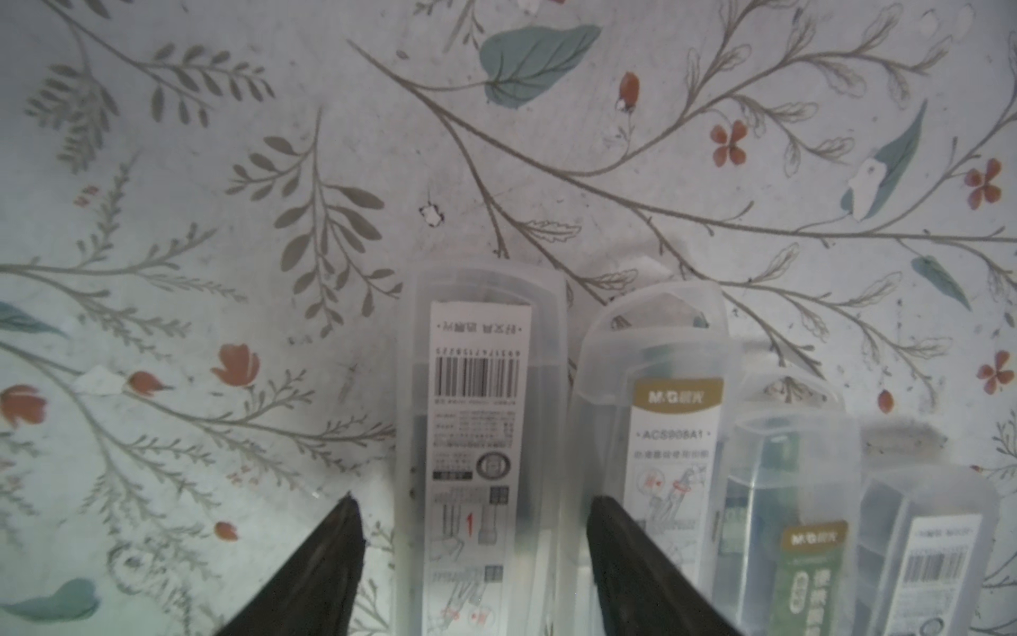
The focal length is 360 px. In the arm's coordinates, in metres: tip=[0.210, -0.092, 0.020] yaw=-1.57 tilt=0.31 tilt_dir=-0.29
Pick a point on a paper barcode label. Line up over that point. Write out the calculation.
Paper barcode label: pixel (478, 359)
Going straight down, the gripper lands at: (484, 515)
Offset right in the image ≈ -0.001 m
Offset up in the image ≈ 0.040 m
Image right, in the arm's axes = (cos(yaw), sin(yaw)) = (cos(-1.57), sin(-1.57)) = (0.001, -1.000)
Image up, in the arm's axes = (-sin(yaw), cos(yaw)) = (1.000, 0.001)
Move = offset right × image right + offset up × image up = -0.001 × (0.001, -1.000) + 0.040 × (1.000, 0.001) = (0.040, 0.001) m
Goal = tip + move = (0.210, -0.092) + (0.040, 0.001) = (0.250, -0.091) m
Length of the move = √(0.040² + 0.001²) = 0.040 m
Lined up before the move (within 0.02 m)? 0.040 ≥ 0.02, so no
